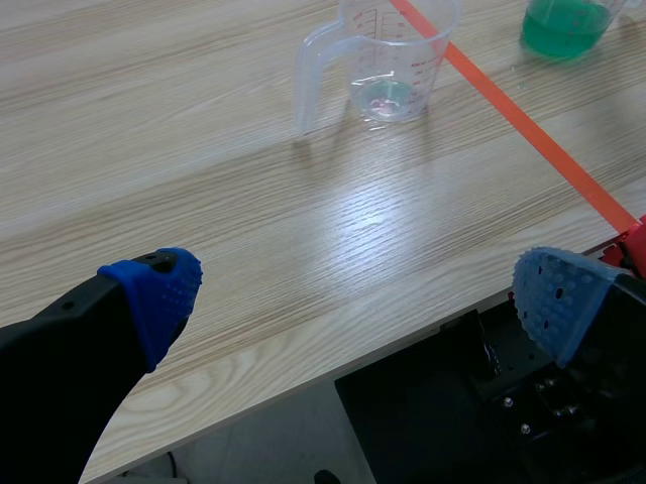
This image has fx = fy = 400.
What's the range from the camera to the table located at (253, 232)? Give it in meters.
0.306 metres
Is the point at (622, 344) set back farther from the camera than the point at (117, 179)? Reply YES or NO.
NO
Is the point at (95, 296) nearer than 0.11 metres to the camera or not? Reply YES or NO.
YES
